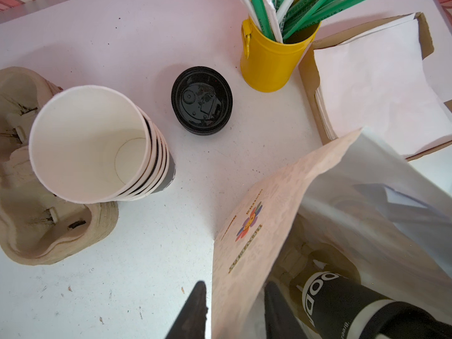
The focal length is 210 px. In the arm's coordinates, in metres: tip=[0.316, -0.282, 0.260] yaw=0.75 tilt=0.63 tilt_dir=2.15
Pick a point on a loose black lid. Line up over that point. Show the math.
Loose black lid: at (202, 100)
Going straight down, the gripper lands at: (215, 234)
Offset right in the picture: about -0.025 m
Offset up in the picture: about 0.195 m
Picture right, in the arm's axes = (cos(yaw), sin(yaw)) = (cos(0.75), sin(0.75)) = (0.732, 0.682)
Picture up, in the arm's axes = (-sin(yaw), cos(yaw)) = (-0.682, 0.732)
Move = offset right * picture right + offset up * picture up = -0.025 * (0.732, 0.682) + 0.195 * (-0.682, 0.732) = (-0.151, 0.126) m
Goal = tip + move = (0.316, -0.282) + (-0.151, 0.126) = (0.165, -0.156) m
Distance to move = sqrt((-0.151)^2 + 0.126^2) = 0.197 m
Lined up before the move (within 0.02 m)? 0.197 >= 0.02, so no
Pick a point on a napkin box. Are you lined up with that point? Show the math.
Napkin box: at (378, 89)
Going straight down, the gripper lands at: (215, 234)
Offset right in the picture: about 0.264 m
Offset up in the picture: about 0.222 m
Picture right, in the arm's axes = (cos(yaw), sin(yaw)) = (cos(0.75), sin(0.75)) = (0.732, 0.682)
Picture up, in the arm's axes = (-sin(yaw), cos(yaw)) = (-0.682, 0.732)
Move = offset right * picture right + offset up * picture up = 0.264 * (0.732, 0.682) + 0.222 * (-0.682, 0.732) = (0.042, 0.343) m
Goal = tip + move = (0.316, -0.282) + (0.042, 0.343) = (0.358, 0.061) m
Distance to move = sqrt(0.042^2 + 0.343^2) = 0.346 m
Lined up (within 0.02 m)? 0.346 >= 0.02, so no
